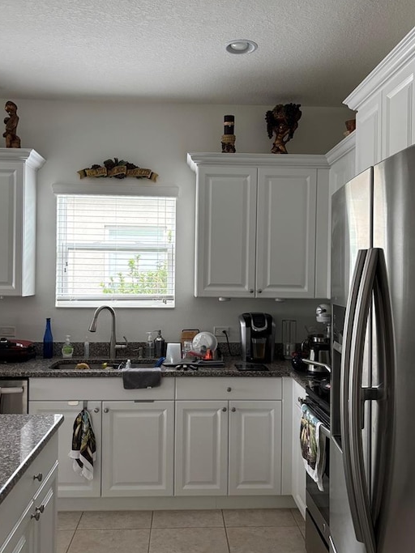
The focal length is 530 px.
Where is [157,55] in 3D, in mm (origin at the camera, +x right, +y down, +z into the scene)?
(-291, -1294, 3103)

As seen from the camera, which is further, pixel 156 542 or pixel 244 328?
pixel 244 328

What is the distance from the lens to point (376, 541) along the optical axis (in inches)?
54.2

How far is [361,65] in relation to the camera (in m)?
3.25

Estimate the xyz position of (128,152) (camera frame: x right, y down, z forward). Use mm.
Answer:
(-594, -932, 3991)

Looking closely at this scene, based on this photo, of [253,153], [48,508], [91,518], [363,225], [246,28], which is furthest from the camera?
[253,153]

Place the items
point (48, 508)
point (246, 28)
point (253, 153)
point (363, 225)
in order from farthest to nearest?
1. point (253, 153)
2. point (246, 28)
3. point (48, 508)
4. point (363, 225)

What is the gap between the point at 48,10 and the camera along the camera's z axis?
257 cm

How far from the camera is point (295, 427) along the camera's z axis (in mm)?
3376

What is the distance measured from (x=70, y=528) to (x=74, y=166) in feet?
8.09

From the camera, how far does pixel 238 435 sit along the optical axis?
135 inches

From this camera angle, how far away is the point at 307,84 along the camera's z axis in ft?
11.7

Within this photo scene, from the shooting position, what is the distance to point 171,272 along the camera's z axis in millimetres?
4053

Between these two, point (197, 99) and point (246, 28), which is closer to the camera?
point (246, 28)

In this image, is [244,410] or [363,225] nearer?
[363,225]

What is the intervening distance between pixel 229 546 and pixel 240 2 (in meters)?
2.84

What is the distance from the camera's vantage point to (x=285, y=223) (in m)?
3.71

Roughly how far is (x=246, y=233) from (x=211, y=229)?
0.24m

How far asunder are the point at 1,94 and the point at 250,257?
7.01ft

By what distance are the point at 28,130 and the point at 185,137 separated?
1.16m

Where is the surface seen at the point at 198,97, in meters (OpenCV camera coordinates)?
(-0.07, -1.30, 3.84)

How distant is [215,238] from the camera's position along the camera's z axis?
367 centimetres

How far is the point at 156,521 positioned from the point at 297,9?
2999 mm
